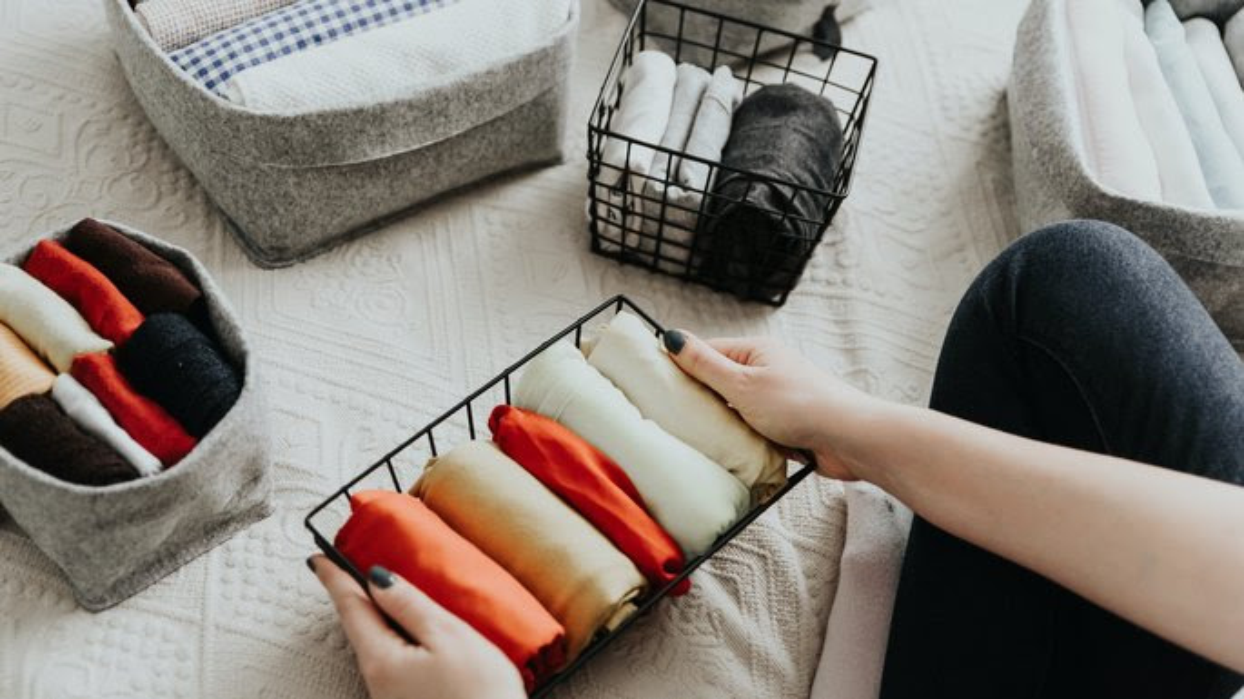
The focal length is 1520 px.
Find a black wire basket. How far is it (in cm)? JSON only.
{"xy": [464, 431], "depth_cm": 108.8}
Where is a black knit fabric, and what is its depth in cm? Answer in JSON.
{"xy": [763, 207], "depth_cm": 109.0}
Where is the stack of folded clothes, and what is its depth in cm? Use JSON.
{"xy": [572, 498], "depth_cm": 90.7}
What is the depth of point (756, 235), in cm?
112.0
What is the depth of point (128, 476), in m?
0.891
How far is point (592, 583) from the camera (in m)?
0.865
